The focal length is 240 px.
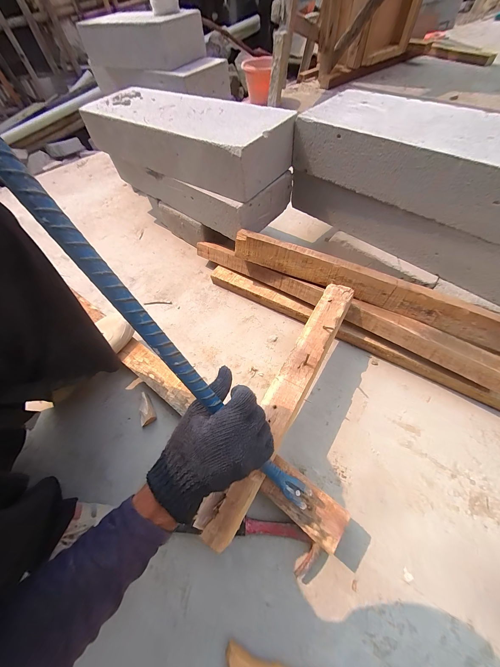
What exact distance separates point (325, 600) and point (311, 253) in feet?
1.896

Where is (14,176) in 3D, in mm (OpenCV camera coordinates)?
(-157, -104, 159)

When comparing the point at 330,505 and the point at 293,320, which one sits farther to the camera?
the point at 293,320

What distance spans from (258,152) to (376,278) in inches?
13.77

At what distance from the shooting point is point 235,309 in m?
0.626

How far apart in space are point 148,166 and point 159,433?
2.344ft

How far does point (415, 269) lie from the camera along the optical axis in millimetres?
523

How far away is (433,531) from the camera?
368mm

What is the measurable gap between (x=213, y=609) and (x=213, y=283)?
63.8 cm

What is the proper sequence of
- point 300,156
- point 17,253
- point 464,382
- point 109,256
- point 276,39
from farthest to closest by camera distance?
1. point 276,39
2. point 109,256
3. point 300,156
4. point 464,382
5. point 17,253

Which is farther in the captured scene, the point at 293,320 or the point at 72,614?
the point at 293,320

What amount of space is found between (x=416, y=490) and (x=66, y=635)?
47.1 cm

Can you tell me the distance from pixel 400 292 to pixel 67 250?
1.722 ft

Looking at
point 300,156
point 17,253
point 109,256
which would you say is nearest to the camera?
point 17,253

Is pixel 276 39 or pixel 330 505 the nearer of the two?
pixel 330 505

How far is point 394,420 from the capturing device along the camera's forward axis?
1.501 feet

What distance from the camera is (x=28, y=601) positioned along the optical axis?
0.197 m

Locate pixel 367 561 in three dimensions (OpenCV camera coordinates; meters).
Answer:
(0.174, 0.337, 0.354)

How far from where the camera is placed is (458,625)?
0.316 metres

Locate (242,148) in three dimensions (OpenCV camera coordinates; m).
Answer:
(-0.014, -0.348, 0.450)

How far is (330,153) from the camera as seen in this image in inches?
20.27

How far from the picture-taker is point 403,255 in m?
0.538

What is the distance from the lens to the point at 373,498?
39.4 cm
